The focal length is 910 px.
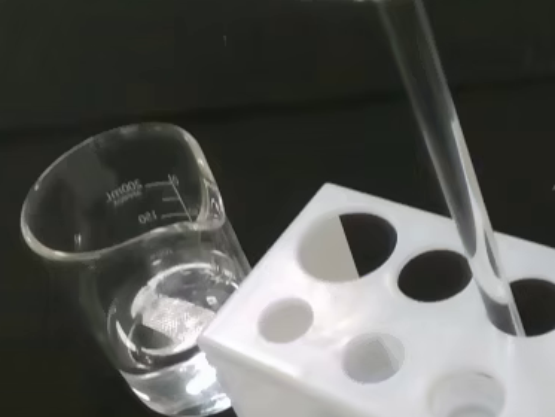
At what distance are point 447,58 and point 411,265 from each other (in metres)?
0.237

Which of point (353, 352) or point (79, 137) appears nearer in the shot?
point (353, 352)

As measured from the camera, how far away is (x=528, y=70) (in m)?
0.455

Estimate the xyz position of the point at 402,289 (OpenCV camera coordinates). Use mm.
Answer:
(37, 24, 268)

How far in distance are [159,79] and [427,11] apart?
16.0 cm

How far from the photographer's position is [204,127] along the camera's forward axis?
1.633ft

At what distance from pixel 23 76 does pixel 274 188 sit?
23.3 centimetres

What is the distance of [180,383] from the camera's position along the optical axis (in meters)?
0.344

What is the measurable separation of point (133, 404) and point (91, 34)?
31.3cm

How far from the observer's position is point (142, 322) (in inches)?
13.01

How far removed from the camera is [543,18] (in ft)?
1.579

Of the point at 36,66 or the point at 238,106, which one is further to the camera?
the point at 36,66

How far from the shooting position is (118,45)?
0.588 meters

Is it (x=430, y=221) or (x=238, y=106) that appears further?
(x=238, y=106)

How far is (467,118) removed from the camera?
0.442 meters

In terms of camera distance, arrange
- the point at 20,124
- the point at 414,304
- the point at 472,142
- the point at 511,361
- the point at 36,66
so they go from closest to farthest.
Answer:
1. the point at 511,361
2. the point at 414,304
3. the point at 472,142
4. the point at 20,124
5. the point at 36,66

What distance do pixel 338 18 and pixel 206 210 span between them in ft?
0.880

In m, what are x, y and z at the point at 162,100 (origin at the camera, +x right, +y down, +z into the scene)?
(-0.066, -0.062, 0.529)

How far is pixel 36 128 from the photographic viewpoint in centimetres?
54.5

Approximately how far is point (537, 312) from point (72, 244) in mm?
172

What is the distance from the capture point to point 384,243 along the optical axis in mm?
288

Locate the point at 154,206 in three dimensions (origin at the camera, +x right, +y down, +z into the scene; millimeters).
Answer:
(-49, -1, 362)

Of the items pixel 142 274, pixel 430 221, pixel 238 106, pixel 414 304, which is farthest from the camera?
pixel 238 106
